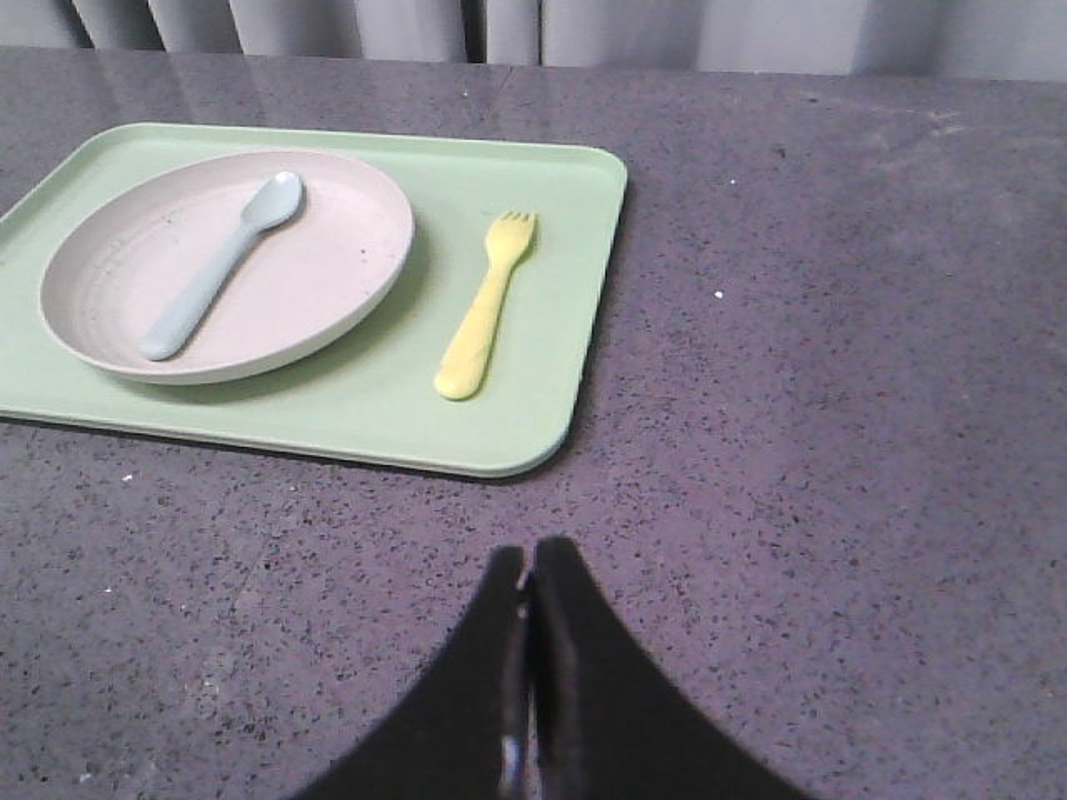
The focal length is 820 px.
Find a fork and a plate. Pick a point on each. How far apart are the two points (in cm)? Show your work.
Fork: pixel (460, 370), depth ≈ 39.9 cm
Plate: pixel (317, 274), depth ≈ 46.3 cm
Gap across the image ≈ 10.2 cm
Depth gap = 46.3 - 39.9 = 6.4 cm
Distance = sqrt(gap across the image^2 + depth gap^2) = sqrt(10.2^2 + 6.4^2) = 12.0 cm
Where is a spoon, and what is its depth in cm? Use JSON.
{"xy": [275, 200], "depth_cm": 50.3}
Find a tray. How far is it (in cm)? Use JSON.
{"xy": [360, 400], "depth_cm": 39.7}
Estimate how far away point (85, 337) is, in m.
0.419
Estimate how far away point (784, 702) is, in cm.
28.6
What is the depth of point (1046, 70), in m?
0.577
